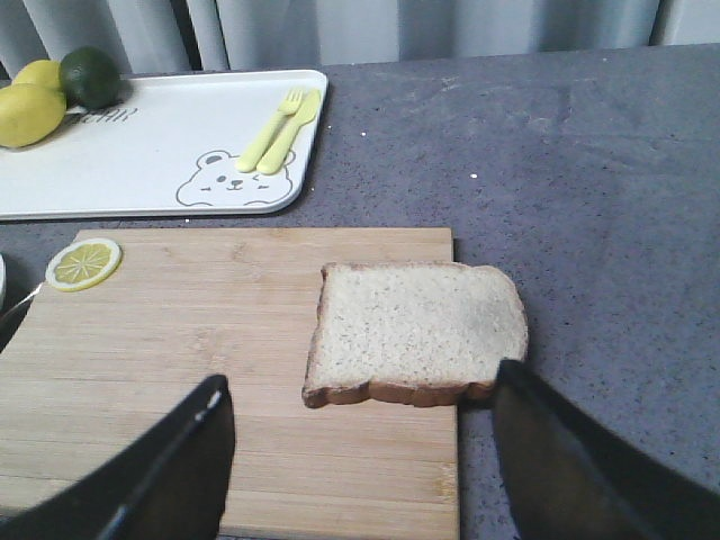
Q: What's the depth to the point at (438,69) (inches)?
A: 26.7 inches
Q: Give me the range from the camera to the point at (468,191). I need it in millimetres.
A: 504 millimetres
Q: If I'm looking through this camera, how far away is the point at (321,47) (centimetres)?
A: 73.7 centimetres
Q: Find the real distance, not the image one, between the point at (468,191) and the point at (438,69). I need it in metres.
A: 0.243 metres
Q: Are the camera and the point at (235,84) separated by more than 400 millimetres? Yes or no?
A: yes
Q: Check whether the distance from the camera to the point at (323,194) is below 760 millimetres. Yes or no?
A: yes
